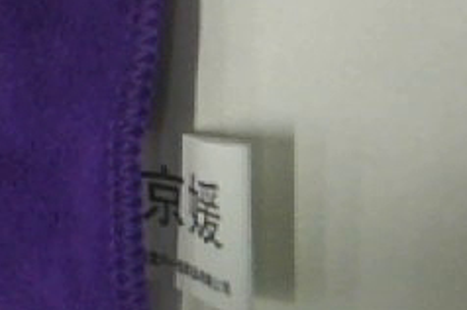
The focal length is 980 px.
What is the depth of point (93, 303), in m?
0.15
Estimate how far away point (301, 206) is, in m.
0.13
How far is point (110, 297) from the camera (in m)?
0.15
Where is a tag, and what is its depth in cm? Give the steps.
Location: (201, 205)
Edge pixels: (196, 136), (199, 297)
Span in the image = √((199 − 196)² + (297 − 136)²) = 161 px
Real span ≈ 2.3 cm
Depth = focal length × real span / span in the image = 980 × 2.3 / 161 = 14.0 cm
